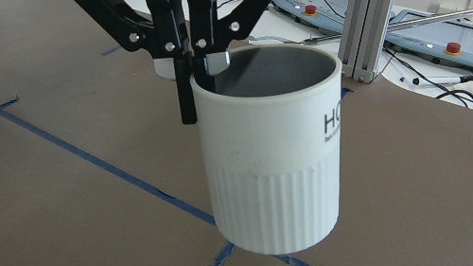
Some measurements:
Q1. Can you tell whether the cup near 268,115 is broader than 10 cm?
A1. no

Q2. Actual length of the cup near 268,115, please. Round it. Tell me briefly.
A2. 13 cm end to end.

